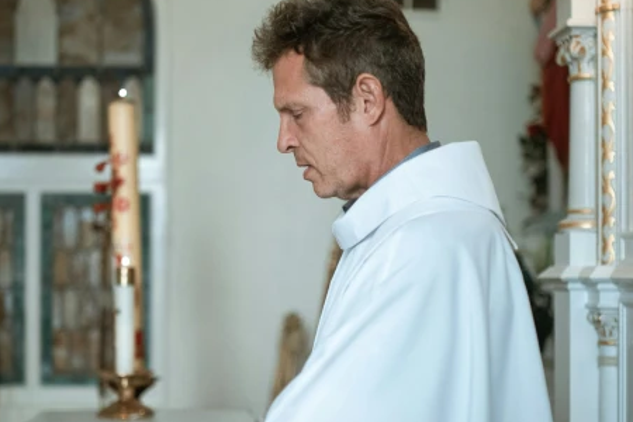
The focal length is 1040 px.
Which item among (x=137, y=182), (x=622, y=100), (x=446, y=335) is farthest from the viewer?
(x=622, y=100)

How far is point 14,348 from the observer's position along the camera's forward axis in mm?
5626

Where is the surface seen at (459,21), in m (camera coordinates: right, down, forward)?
(0.78, -1.03, 5.74)

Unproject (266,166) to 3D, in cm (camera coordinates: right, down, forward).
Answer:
(-27, -24, 565)

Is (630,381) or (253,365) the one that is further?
(253,365)

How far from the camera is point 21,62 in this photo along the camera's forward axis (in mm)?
5787

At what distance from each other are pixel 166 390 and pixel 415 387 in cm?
437

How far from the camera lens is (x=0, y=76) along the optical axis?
5771 millimetres

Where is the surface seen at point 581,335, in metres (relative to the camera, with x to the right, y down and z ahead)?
(1.02, 0.48, 4.02)

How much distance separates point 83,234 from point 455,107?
84.6 inches

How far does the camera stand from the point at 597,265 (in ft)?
13.0

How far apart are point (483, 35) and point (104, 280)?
2470 millimetres

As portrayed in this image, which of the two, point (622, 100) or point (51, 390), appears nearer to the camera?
point (622, 100)

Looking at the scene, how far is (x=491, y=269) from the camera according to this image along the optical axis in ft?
4.94

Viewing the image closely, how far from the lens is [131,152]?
331 cm

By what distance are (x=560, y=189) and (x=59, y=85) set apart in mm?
2787

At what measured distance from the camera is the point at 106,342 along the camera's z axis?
566 centimetres

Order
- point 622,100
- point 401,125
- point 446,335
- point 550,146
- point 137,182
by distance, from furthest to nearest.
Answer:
point 550,146, point 622,100, point 137,182, point 401,125, point 446,335

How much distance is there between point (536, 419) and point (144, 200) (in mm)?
4361

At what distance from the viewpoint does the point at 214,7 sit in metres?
5.67

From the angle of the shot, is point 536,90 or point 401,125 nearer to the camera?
point 401,125

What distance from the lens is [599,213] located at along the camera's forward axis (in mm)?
4010

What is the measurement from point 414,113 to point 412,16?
13.7 feet
